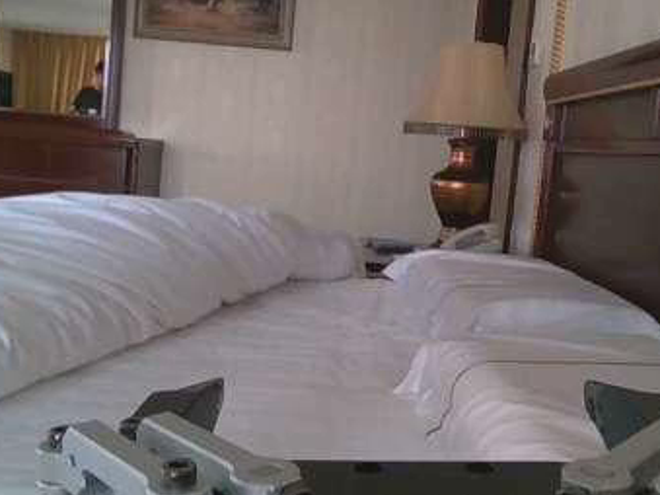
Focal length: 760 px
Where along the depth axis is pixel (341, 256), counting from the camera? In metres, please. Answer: 1.941 metres
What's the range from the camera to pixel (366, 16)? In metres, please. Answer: 3.750 metres
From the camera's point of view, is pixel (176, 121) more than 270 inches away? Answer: no
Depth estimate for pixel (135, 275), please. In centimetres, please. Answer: 119.8 centimetres
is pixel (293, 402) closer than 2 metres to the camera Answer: yes
